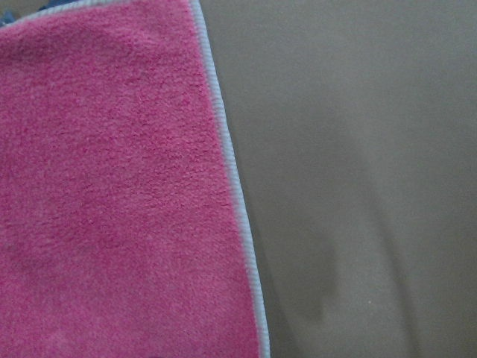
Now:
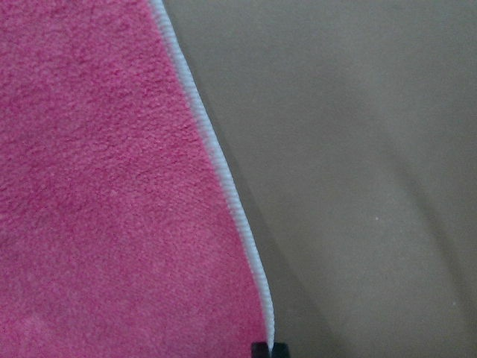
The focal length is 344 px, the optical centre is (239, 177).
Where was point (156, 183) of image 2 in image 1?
[187, 234]
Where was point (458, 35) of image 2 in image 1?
[457, 155]
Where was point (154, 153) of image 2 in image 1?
[190, 209]
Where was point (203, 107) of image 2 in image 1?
[238, 178]
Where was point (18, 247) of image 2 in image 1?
[57, 270]
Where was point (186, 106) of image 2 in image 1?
[224, 175]
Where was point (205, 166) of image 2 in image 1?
[231, 228]
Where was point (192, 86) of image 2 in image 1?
[232, 160]
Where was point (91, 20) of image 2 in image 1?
[158, 92]
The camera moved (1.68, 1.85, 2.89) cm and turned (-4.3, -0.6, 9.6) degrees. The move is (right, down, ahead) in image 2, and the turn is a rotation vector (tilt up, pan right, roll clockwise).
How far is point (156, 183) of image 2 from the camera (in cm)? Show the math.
In image 1: (187, 234)
Lens distortion: small
Without the rotation = (187, 234) rotated by (4.3, 0.6, -9.6) degrees = (199, 215)
Parallax in x = 199 − 156 = 43 px
Pixels from centre = 199 − 239 = -40 px
Depth = (focal length × move right − pixels from centre × move ahead) ÷ parallax = (344 × 1.68 − (-40) × 2.89) ÷ 43 = (577.92 − (-115.6)) ÷ 43 = 693.52 ÷ 43 = 16.1 cm
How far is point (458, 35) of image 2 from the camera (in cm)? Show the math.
In image 1: (457, 155)
Lens distortion: small
Without the rotation = (457, 155) rotated by (4.3, 0.6, -9.6) degrees = (456, 92)
Parallax in y = 92 − 35 = 57 px
Pixels from centre = 92 − 177 = -85 px
Depth = (focal length × move down − pixels from centre × move ahead) ÷ parallax = (344 × 1.85 − (-85) × 2.89) ÷ 57 = (636.4 − (-245.65)) ÷ 57 = 882.05 ÷ 57 = 15.5 cm
